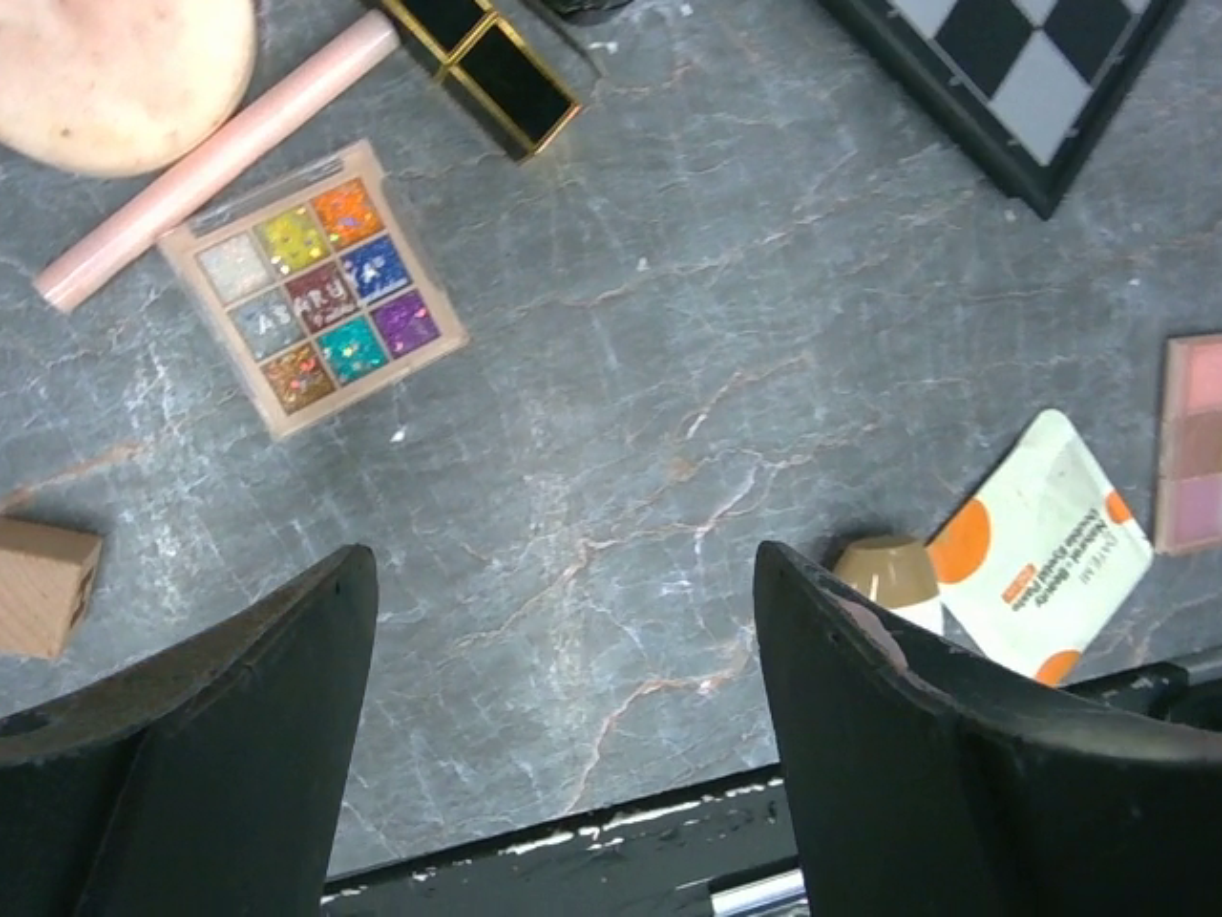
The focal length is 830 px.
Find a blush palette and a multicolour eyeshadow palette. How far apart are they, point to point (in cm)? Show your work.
Blush palette: at (1215, 358), depth ≈ 38.5 cm
Multicolour eyeshadow palette: at (325, 306), depth ≈ 26.1 cm
Offset across the image ≈ 38.1 cm
Depth offset = 38.5 - 26.1 = 12.4 cm
Distance = √(offset across the image² + depth offset²) = √(38.1² + 12.4²) = 40.1 cm
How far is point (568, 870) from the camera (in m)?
0.331
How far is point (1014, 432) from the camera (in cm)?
36.5
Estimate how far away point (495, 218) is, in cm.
28.0
